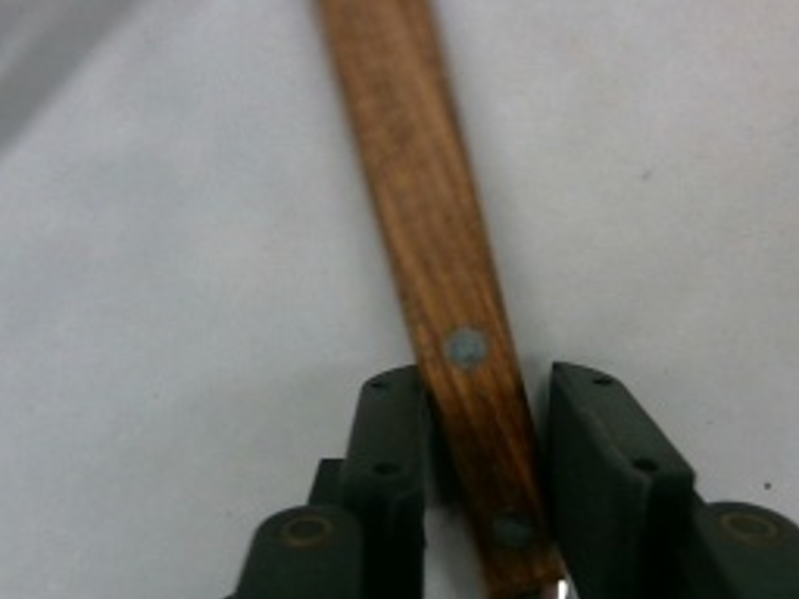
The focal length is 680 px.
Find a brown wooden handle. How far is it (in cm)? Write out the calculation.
Position in the image: (426, 201)
Edge pixels: (402, 302), (496, 277)
Size in pixels = √((496 - 402)² + (302 - 277)²) = 97 px
True size ≈ 1.3 cm
Depth = focal length · true size / size in pixels = 680 · 1.3 / 97 = 9.1 cm
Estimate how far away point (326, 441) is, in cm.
11.0
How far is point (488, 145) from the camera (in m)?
0.106
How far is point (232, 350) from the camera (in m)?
0.108
